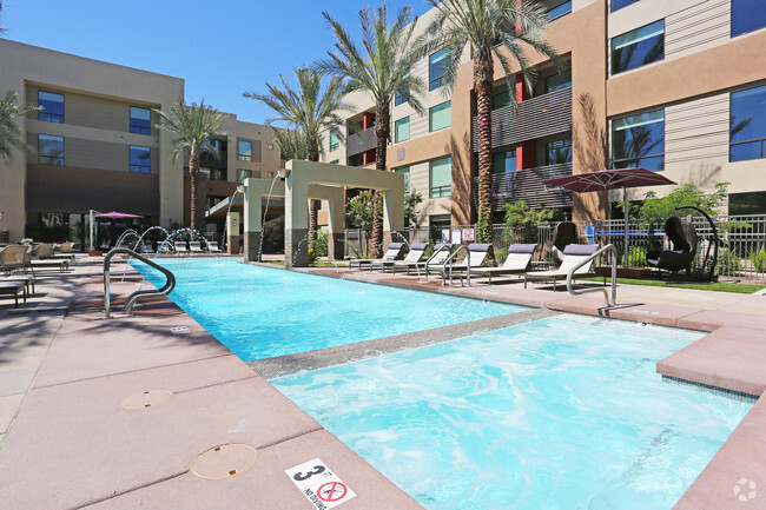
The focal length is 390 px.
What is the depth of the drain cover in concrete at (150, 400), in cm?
284.2
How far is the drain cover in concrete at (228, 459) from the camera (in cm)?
205.3
